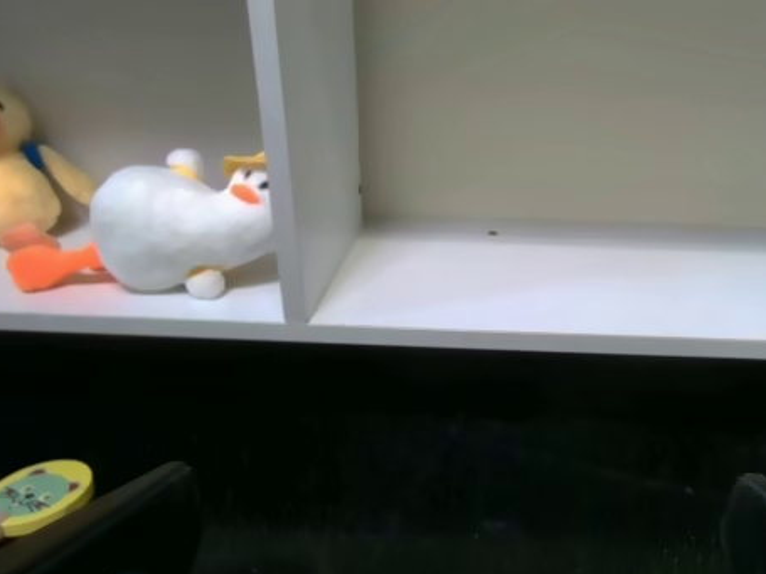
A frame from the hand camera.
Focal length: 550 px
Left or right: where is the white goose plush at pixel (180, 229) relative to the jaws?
Left for the white goose plush at pixel (180, 229).
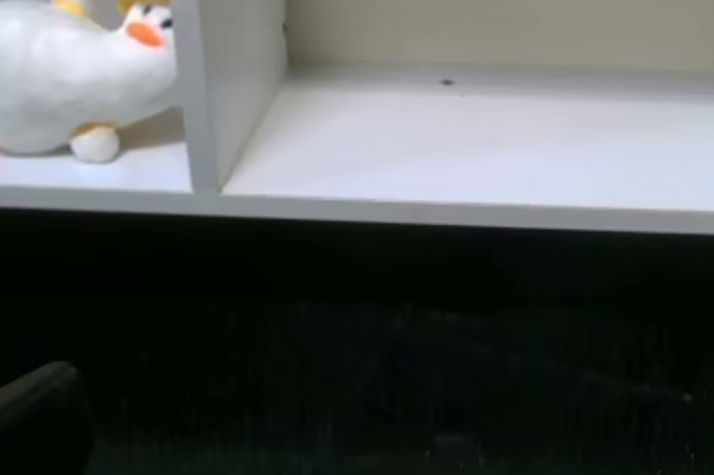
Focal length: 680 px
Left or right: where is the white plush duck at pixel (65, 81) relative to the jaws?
Left for the white plush duck at pixel (65, 81).
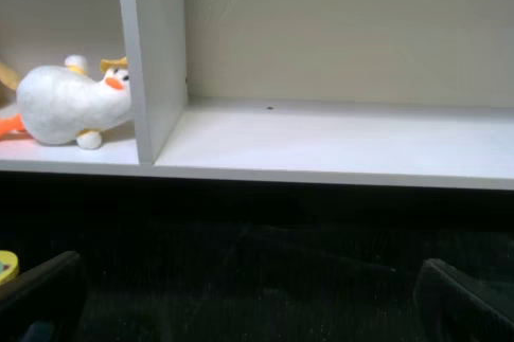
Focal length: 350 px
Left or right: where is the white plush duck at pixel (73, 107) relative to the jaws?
Left for the white plush duck at pixel (73, 107).
